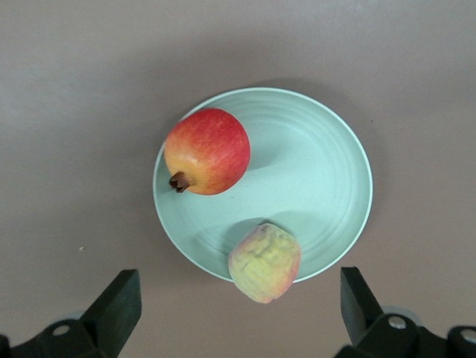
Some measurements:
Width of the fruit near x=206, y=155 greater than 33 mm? Yes
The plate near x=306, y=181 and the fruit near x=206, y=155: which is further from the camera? plate
